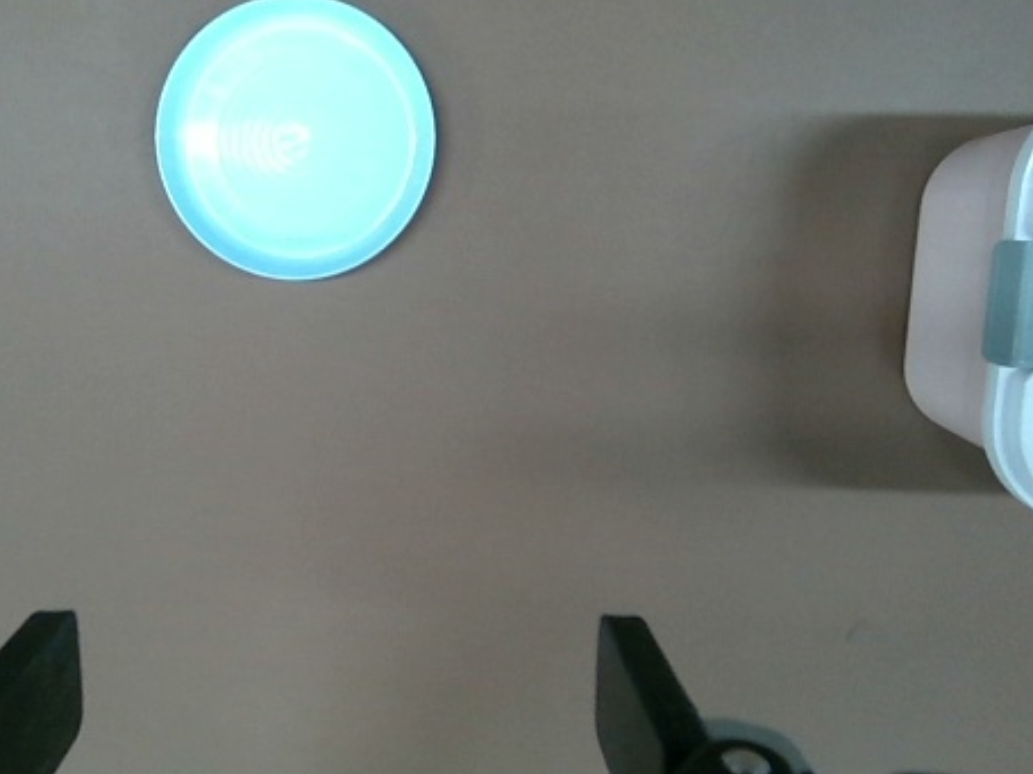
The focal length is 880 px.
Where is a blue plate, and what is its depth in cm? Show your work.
Position in the image: (296, 135)
Endpoints: (155, 137), (437, 137)
Apparent size = 437 - 155 = 282 px
Real size: about 18.6 cm
Depth = focal length * real size / apparent size = 880 * 18.6 / 282 = 58.0 cm
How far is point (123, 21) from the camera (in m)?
0.59
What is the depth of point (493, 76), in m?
0.59
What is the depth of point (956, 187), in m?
0.53
